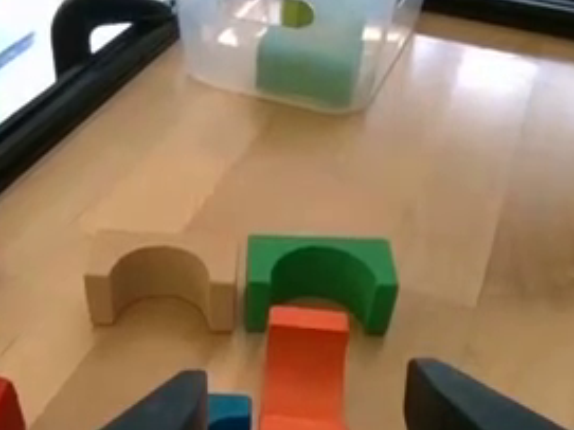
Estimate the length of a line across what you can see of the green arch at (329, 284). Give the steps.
True size ≈ 6.0 cm
Endpoints: (246, 282), (397, 287)
Size in pixels = √((397 - 246)² + (287 - 282)²) = 151 px
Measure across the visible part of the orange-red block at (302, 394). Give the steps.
True size ≈ 3.0 cm
Endpoints: (261, 390), (344, 399)
Size in pixels = √((344 - 261)² + (399 - 390)²) = 83 px
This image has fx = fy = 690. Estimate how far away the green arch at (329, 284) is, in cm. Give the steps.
Distance from the camera = focal length × true size / size in pixels = 690 × 6.0 / 151 = 27.4 cm
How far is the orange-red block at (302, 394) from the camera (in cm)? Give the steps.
Distance from the camera = focal length × true size / size in pixels = 690 × 3.0 / 83 = 24.9 cm
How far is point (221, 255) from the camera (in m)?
0.287
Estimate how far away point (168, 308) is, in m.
0.301
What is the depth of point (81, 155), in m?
0.384
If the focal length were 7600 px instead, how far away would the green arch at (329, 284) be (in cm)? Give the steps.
Distance from the camera = focal length × true size / size in pixels = 7600 × 6.0 / 151 = 302.0 cm
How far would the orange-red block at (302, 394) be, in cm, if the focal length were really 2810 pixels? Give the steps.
Distance from the camera = focal length × true size / size in pixels = 2810 × 3.0 / 83 = 101.6 cm
